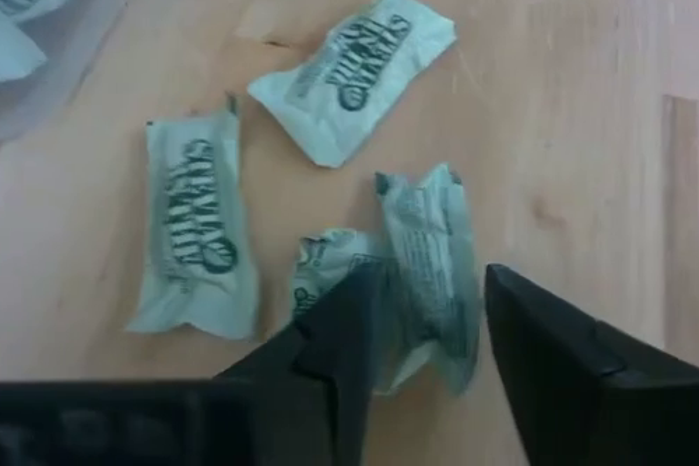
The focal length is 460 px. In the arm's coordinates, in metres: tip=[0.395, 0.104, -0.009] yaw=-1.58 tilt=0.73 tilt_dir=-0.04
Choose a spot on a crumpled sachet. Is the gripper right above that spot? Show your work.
Crumpled sachet: pixel (422, 262)
Spot straight below the gripper: (441, 290)
Error right in the picture: about -0.005 m
Error up in the picture: about 0.004 m
Picture right, in the arm's axes = (cos(yaw), sin(yaw)) = (cos(-1.58), sin(-1.58)) = (-0.009, -1.000)
Picture up, in the arm's axes = (-sin(yaw), cos(yaw)) = (1.000, -0.009)
Move = error right * picture right + error up * picture up = -0.005 * (-0.009, -1.000) + 0.004 * (1.000, -0.009) = (0.004, 0.005) m
New position = tip + move = (0.395, 0.104) + (0.004, 0.005) = (0.399, 0.109) m
Length of the move = sqrt(0.004^2 + 0.005^2) = 0.006 m
Lined up (within 0.02 m)? 0.006 < 0.02, so yes
